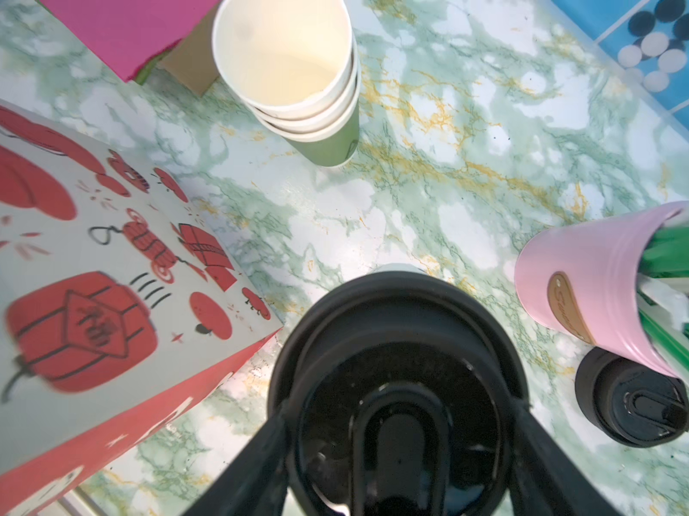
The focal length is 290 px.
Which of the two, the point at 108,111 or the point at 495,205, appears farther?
the point at 108,111

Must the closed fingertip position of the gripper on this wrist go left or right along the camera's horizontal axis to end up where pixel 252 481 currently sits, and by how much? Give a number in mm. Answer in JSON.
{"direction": "left", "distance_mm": 37}

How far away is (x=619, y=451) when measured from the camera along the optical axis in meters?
0.275

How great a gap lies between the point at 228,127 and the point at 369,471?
35.0 centimetres

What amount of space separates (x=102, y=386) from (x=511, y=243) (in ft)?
1.087

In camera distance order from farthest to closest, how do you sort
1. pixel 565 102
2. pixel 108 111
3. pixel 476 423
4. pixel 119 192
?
1. pixel 108 111
2. pixel 565 102
3. pixel 119 192
4. pixel 476 423

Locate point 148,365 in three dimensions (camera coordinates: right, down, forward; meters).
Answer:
(-0.091, 0.048, 0.154)

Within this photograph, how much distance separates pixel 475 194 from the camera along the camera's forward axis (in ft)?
0.995

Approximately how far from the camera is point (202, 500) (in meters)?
0.068

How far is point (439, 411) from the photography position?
0.247 ft

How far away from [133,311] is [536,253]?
312 millimetres

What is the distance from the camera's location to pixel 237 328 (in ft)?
0.793

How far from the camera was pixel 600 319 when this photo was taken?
17.1 cm

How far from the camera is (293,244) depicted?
0.326 metres

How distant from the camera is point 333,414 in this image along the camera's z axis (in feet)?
0.270

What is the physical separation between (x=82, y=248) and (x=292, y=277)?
18.0cm

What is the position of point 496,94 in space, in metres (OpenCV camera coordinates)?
(0.174, -0.175, 0.305)

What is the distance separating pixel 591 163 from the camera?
0.944 feet

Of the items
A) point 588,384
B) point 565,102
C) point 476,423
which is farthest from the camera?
point 565,102

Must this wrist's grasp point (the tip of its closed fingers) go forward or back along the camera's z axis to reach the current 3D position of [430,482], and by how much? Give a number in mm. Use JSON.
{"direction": "back", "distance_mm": 19}

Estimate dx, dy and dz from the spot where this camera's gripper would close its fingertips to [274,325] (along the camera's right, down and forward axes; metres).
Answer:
(-0.082, 0.014, 0.211)

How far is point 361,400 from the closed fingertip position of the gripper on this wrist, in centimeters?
2.2

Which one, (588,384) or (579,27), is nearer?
(588,384)

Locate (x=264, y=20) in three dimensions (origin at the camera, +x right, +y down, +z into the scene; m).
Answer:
(-0.052, -0.149, 0.201)

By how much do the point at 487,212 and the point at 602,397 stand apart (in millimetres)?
205

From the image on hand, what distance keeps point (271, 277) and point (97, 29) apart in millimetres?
256
